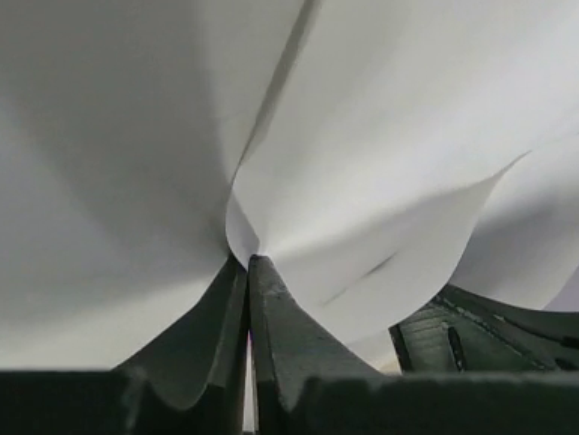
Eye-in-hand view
Prompt: Compute the norm of the vector from the spot at pixel (477, 346) to the spot at pixel (292, 14). [cm] Number only.
Response: 18.6

Prompt: Distance of the spot at pixel (477, 346) from the lens? [cm] Number only.
Response: 24.1

Prompt: From the camera, how far is the spot at pixel (569, 50)? [cm] Number only.
Response: 16.5

Prompt: What's the length of the vector from the spot at pixel (358, 217) to the spot at pixel (266, 306)? [cm] Number only.
Response: 8.3

Prompt: The spot at pixel (136, 184) or the spot at pixel (358, 217), farther from camera?
Response: spot at pixel (358, 217)

Prompt: Now determine: the spot at pixel (421, 42) or the spot at pixel (292, 14), which is farther from the camera?
Response: spot at pixel (421, 42)

Prompt: Estimate how far from the lens the spot at pixel (266, 306) is. [cm] Number only.
Response: 10.5

Prompt: If I drew a straight line from the spot at pixel (569, 50) to the spot at pixel (136, 184), how long would it be? [cm] Number only.
Response: 12.7

